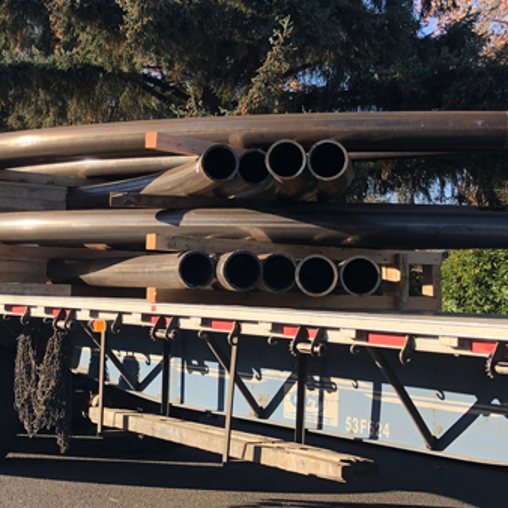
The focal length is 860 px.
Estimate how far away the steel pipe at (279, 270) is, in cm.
632.4
